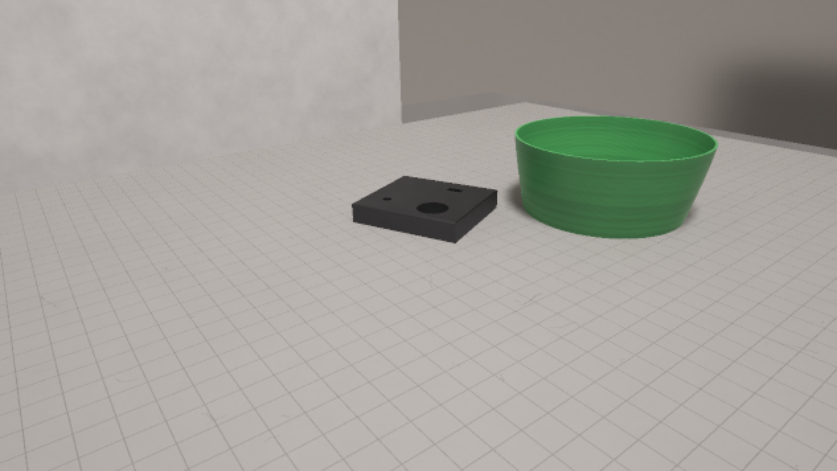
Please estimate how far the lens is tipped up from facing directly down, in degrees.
66°
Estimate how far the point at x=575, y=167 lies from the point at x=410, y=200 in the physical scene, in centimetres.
9.7 cm
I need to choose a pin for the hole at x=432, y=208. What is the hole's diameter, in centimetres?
1.9 cm
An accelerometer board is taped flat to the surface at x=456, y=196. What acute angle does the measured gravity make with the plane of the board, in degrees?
89°
